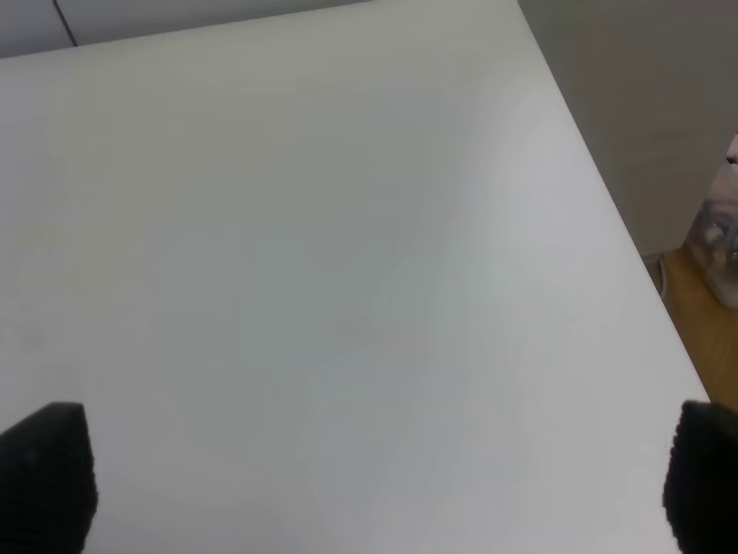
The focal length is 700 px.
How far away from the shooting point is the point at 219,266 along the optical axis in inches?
18.10

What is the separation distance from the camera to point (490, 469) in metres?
0.365

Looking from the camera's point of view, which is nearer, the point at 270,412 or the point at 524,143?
the point at 270,412

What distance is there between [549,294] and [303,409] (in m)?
0.166

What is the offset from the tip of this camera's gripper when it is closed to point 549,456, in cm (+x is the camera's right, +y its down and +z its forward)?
(9.0, 6.3, 24.8)

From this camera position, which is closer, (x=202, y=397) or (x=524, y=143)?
(x=202, y=397)

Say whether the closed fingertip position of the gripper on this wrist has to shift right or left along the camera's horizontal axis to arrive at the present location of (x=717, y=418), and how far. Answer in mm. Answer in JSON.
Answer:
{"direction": "right", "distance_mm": 52}

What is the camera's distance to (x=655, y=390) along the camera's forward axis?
15.36 inches

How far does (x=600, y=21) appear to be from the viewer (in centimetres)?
86.6

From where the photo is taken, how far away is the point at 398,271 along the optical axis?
45.0 cm

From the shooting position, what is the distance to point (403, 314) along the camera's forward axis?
42.9 cm

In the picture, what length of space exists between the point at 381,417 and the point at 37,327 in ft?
0.723

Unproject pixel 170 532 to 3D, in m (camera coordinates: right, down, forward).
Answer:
(-0.100, 0.126, 0.352)

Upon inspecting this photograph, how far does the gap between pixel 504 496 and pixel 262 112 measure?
1.146 ft

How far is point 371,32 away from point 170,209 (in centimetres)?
25.2

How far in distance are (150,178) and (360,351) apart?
21.8 centimetres

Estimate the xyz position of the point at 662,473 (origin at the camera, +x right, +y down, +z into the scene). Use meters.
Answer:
(0.148, 0.100, 0.361)

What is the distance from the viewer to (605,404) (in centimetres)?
38.6

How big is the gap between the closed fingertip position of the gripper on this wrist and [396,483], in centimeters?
25.5

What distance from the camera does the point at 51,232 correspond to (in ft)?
1.590

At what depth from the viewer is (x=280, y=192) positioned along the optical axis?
500 mm

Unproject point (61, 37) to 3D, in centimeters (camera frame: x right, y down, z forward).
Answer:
(-27.4, -21.3, 62.8)

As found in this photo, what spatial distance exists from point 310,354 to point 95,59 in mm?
366

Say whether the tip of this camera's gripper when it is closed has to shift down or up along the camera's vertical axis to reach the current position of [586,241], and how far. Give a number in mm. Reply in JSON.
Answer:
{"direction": "up", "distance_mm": 53}
